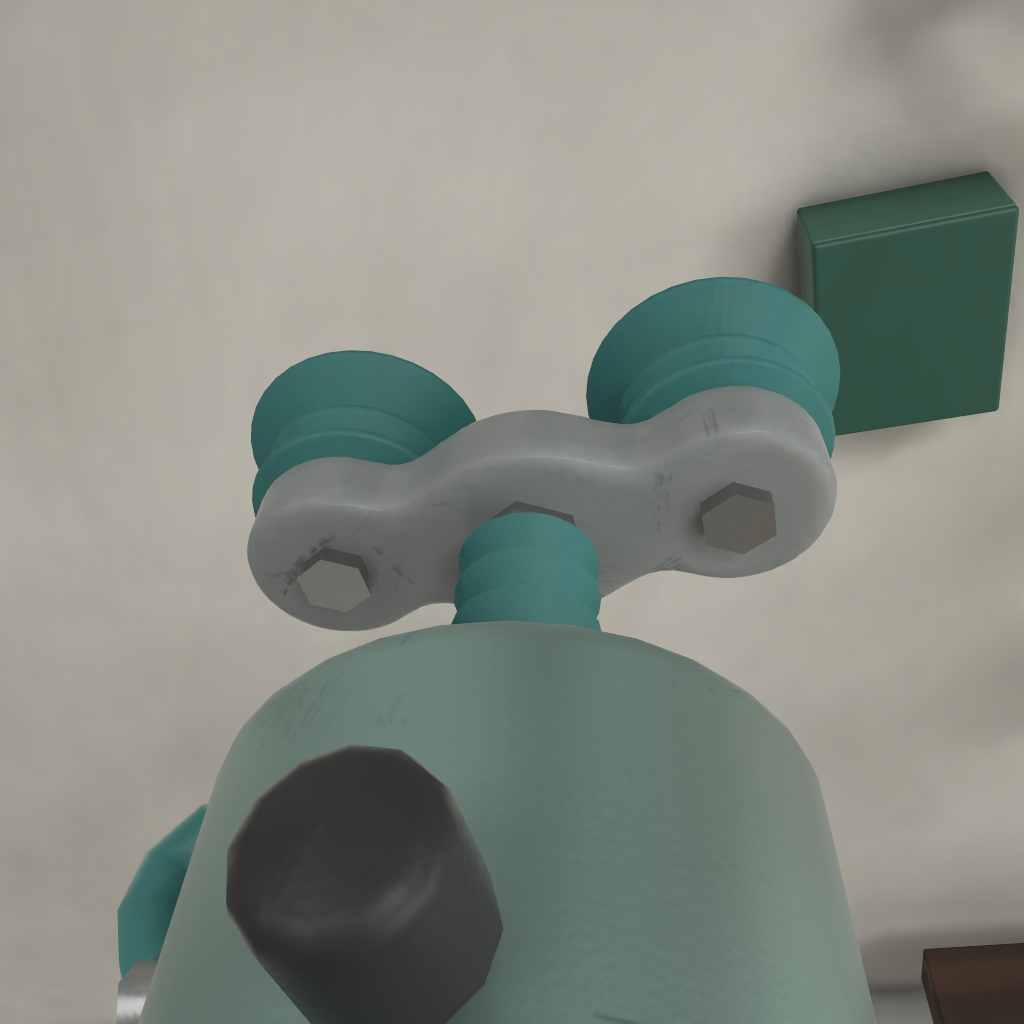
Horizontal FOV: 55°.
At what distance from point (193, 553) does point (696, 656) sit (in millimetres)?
319

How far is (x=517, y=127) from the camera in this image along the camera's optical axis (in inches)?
16.22

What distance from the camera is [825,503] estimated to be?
108 millimetres

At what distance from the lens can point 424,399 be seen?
12.9 cm

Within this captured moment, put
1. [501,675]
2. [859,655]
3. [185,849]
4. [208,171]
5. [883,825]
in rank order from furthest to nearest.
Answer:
[883,825]
[859,655]
[208,171]
[185,849]
[501,675]

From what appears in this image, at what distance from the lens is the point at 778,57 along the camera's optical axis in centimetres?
38.9

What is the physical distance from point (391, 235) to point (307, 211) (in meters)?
0.039

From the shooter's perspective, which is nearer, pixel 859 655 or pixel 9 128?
pixel 9 128

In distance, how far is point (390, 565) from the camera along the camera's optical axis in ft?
0.384

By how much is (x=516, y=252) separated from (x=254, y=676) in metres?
0.356

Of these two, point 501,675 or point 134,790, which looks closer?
point 501,675

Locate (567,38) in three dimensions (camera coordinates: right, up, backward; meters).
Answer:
(0.022, 0.189, -0.388)

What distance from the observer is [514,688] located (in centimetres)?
6.4

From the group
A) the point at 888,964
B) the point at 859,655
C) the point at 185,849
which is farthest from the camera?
the point at 888,964

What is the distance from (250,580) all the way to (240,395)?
0.449ft

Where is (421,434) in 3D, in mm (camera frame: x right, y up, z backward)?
(-12, 10, -126)

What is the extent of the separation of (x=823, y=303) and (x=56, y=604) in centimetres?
49.1

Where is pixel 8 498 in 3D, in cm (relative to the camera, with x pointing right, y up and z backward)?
(-29.0, 0.8, -56.1)

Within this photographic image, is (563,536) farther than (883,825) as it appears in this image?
No

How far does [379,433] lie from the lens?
0.407 feet

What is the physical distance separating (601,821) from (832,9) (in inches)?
15.85

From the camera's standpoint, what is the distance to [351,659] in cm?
7.0

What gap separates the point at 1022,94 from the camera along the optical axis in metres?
0.394
